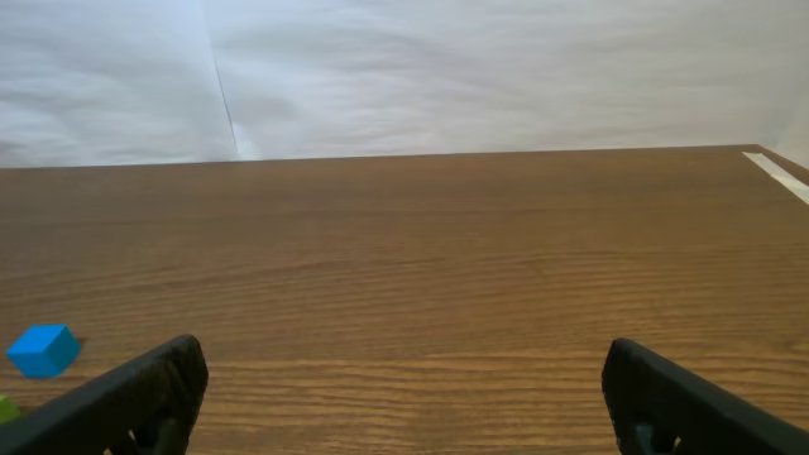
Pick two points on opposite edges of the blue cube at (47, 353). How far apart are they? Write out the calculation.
True size ≈ 4.1 cm
Edge pixels: (28, 330), (62, 372)
Size in pixels = √((62 - 28)² + (372 - 330)²) = 54 px
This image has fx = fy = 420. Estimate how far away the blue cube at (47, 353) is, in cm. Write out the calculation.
Depth = focal length · true size / size in pixels = 420 · 4.1 / 54 = 31.9 cm
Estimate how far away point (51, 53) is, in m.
0.556
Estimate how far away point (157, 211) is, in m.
0.519
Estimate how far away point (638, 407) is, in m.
0.082
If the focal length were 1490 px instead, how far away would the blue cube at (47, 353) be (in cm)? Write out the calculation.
Depth = focal length · true size / size in pixels = 1490 · 4.1 / 54 = 113.1 cm
